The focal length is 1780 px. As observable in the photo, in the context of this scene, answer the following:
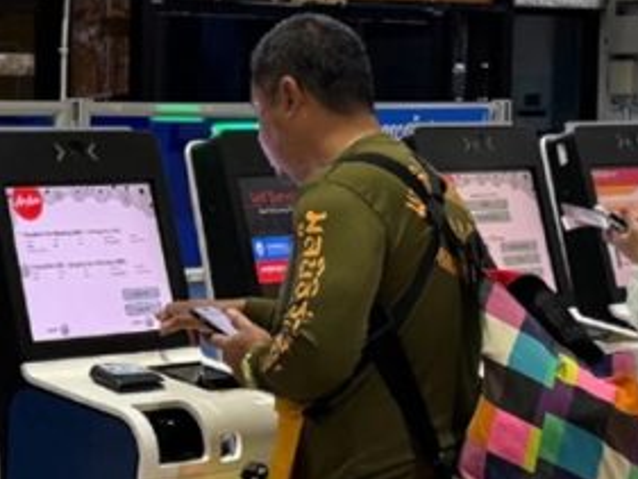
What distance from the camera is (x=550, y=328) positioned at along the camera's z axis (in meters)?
2.50

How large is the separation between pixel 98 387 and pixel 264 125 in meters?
0.60

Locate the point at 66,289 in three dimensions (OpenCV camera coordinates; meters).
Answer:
(-0.43, 0.08, 2.99)

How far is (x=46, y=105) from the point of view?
15.7ft

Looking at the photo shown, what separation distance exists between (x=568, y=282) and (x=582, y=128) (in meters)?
0.36

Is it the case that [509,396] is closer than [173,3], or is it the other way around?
[509,396]

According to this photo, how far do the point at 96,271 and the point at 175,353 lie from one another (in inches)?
8.1

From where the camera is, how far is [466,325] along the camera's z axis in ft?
8.03

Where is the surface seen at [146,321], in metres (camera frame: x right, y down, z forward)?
(-0.30, 0.14, 3.09)

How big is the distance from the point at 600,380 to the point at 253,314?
0.54 meters

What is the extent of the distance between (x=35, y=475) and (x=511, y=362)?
36.1 inches

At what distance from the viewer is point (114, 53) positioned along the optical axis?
24.6ft

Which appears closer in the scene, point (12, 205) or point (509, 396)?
point (509, 396)

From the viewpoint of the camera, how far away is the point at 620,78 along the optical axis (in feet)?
30.1

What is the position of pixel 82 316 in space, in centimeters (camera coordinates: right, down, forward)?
(-40, 13, 300)

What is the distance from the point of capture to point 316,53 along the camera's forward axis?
2.41 meters

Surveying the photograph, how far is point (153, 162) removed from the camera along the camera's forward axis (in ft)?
10.5

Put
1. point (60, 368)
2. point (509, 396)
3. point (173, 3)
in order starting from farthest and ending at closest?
point (173, 3) → point (60, 368) → point (509, 396)

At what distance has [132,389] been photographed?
9.28 ft

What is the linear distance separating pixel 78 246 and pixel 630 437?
1.01 metres

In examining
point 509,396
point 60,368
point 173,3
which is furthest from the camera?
point 173,3

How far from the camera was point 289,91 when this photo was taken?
242cm

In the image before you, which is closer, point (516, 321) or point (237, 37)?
point (516, 321)
